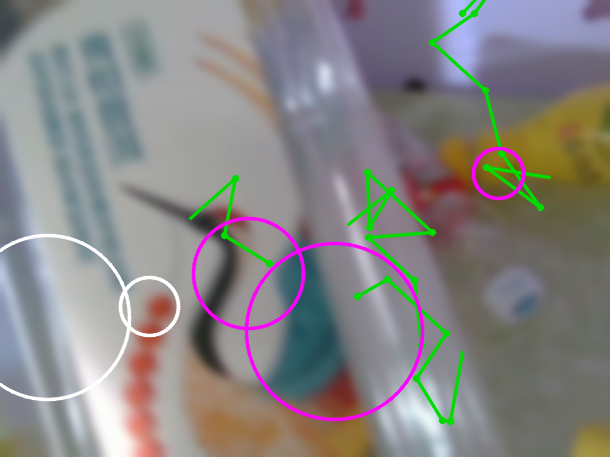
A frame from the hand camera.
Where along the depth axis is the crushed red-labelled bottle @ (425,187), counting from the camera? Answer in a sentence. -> It's roughly 35.0 centimeters from the lens.
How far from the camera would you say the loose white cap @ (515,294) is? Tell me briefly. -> Close to 29.9 centimeters.
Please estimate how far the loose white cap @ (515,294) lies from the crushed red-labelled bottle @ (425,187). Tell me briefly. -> Close to 9.1 centimeters.
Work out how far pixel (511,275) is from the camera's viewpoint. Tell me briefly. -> 30.4 centimeters, roughly.
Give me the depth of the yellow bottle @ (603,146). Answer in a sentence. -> The yellow bottle @ (603,146) sits about 34.6 centimeters away.
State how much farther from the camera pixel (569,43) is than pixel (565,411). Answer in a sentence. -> The gap is 18.0 centimeters.
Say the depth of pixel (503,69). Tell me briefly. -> Maybe 50.6 centimeters.
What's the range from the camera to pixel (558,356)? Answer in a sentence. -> Pixel (558,356) sits about 30.2 centimeters away.
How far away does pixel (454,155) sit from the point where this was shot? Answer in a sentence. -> The camera is 39.6 centimeters from pixel (454,155).
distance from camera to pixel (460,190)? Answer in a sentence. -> I'd say 35.5 centimeters.
